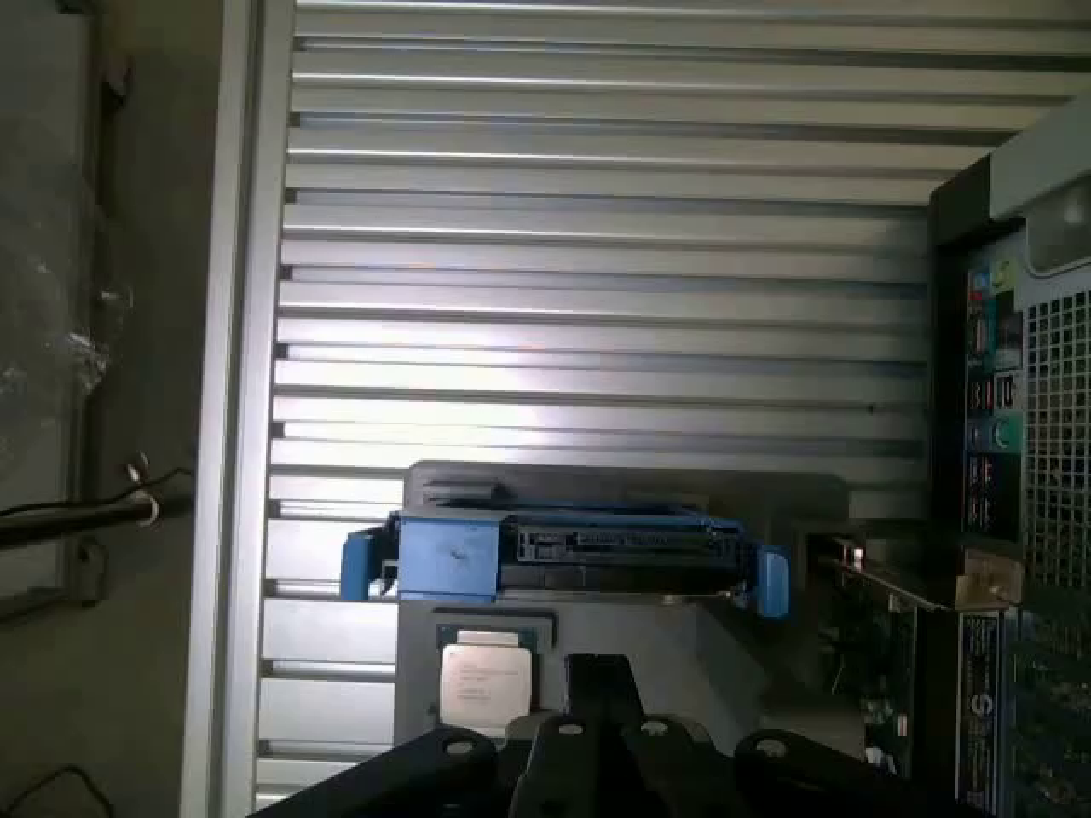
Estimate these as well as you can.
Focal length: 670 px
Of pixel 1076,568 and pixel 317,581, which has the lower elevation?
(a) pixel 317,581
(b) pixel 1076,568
a

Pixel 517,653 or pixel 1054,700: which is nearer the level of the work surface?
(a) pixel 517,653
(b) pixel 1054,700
a

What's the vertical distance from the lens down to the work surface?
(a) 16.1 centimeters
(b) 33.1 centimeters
b

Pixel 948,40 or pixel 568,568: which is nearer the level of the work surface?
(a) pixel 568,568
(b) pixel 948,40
b

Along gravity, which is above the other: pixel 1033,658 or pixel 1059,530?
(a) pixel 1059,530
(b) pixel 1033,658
a

